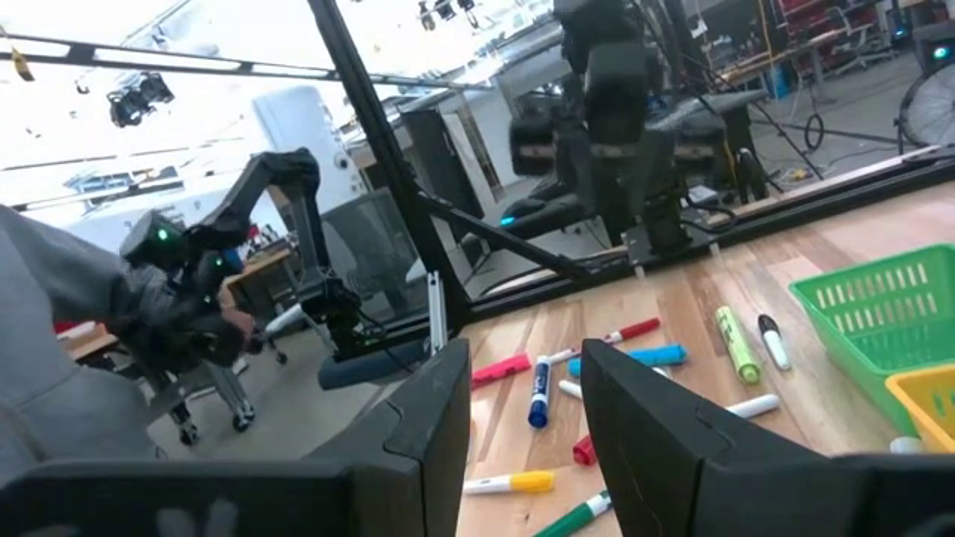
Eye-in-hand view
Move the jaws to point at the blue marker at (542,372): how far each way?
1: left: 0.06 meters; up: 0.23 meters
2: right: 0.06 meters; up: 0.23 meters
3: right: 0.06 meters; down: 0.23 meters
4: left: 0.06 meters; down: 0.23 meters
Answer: 3
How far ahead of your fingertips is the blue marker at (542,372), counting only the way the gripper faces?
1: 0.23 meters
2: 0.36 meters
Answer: 2
